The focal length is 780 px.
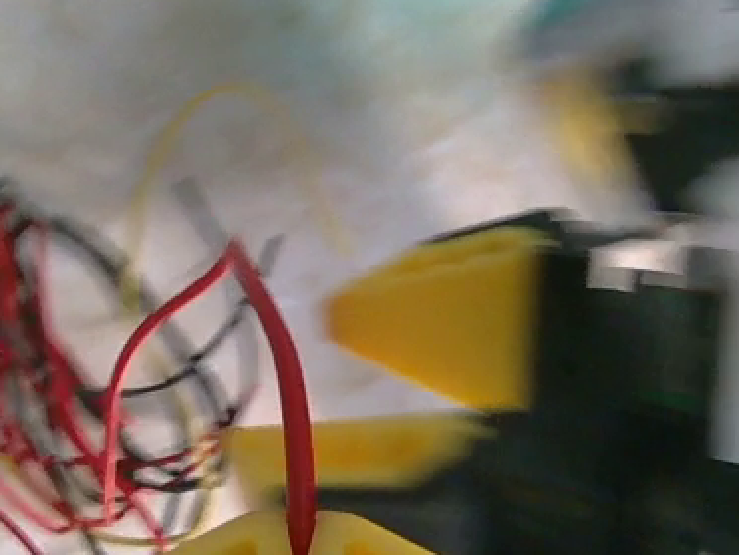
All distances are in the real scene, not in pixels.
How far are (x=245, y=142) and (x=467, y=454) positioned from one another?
26.9 cm

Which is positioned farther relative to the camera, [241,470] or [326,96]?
[326,96]

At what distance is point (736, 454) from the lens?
0.457ft

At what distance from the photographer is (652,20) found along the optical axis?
11.1 cm

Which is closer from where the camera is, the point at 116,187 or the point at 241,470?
the point at 241,470

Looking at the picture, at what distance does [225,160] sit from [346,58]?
106mm

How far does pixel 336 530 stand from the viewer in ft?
0.282

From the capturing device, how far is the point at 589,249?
0.185 metres

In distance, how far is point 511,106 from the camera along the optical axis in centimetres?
52.9

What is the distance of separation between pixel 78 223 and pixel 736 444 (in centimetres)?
25.6

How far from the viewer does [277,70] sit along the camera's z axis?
15.55 inches

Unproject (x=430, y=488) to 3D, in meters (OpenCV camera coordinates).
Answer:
(0.010, 0.035, 0.131)

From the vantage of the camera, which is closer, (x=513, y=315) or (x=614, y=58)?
(x=614, y=58)

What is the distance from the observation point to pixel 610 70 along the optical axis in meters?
0.116

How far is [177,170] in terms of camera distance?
0.348 metres

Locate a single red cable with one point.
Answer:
(295, 402)

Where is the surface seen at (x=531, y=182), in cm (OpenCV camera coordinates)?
(10.7, -6.4, 53.4)

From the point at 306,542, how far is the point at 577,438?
73mm
